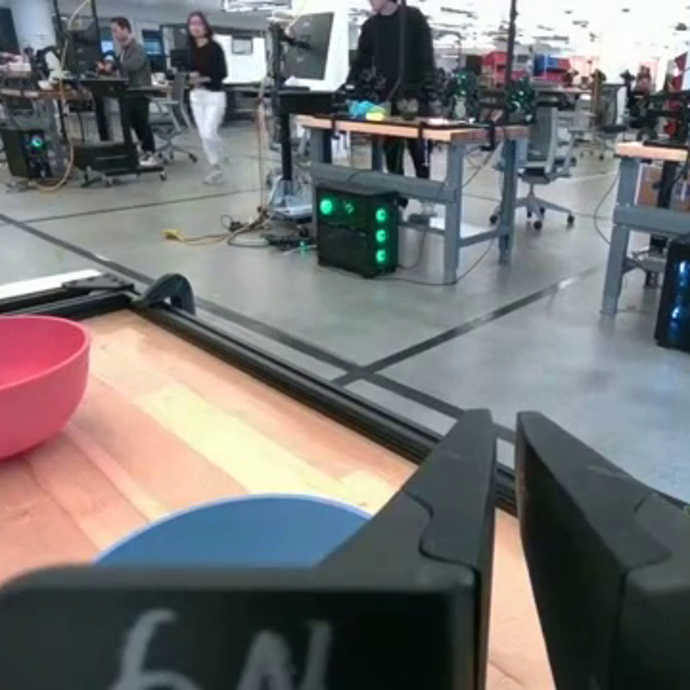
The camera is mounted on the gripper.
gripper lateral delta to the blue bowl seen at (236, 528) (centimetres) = 11 left
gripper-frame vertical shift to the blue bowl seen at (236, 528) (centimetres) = 13 down
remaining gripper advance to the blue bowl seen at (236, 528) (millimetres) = 153
